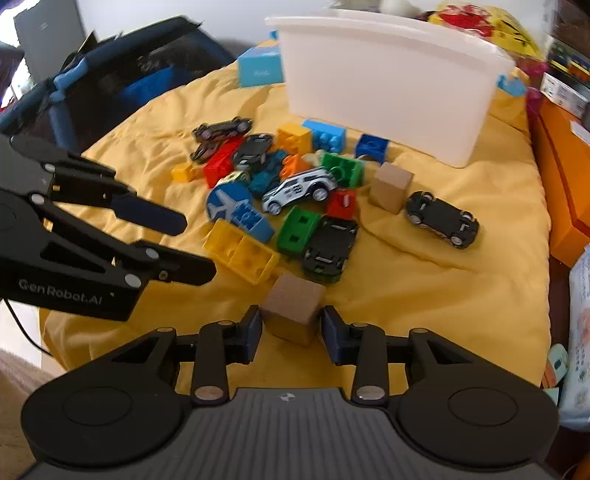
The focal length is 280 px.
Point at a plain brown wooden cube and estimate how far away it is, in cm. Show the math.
Pixel: (292, 314)
Edge pixels: (265, 297), (317, 318)
Apparent span = √((317 − 265)² + (318 − 297)²) = 56 px
Physical span ≈ 2.7 cm
Depth = focal length × physical span ÷ apparent span = 280 × 2.7 ÷ 56 = 13.5 cm
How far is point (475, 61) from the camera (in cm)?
15.2
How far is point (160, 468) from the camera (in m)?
0.032
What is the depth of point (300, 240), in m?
0.189
